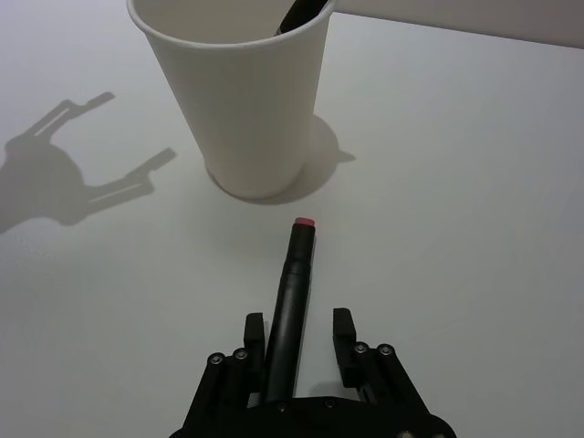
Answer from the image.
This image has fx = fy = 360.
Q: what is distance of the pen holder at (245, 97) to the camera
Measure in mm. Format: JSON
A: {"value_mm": 155}
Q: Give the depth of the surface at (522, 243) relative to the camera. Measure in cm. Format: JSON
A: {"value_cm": 21.8}
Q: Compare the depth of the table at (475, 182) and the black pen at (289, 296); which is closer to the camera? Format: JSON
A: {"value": "black pen"}
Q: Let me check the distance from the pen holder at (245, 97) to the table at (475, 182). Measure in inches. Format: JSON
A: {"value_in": 6.7}
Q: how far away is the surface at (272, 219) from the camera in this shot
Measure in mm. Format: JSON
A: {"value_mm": 225}
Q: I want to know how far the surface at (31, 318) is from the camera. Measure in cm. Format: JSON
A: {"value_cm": 19.2}
